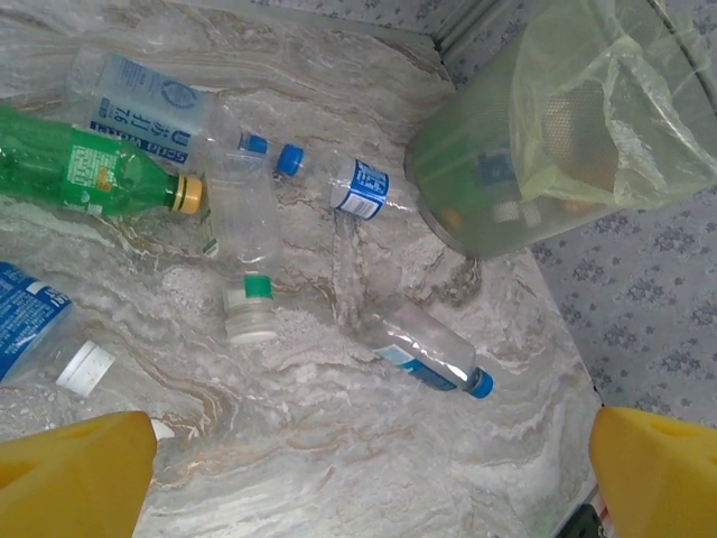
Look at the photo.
camera range to the loose plastic bottles at pixel (247, 241)	14.0 inches
z offset the spot at pixel (481, 223) from the blue cap at pixel (289, 159)	3.6 inches
farther one between the spot at pixel (155, 192) and the spot at pixel (26, 460)	The spot at pixel (155, 192)
depth at the spot at pixel (443, 389)	18.0 inches
distance camera to the spot at pixel (344, 261)	18.8 inches
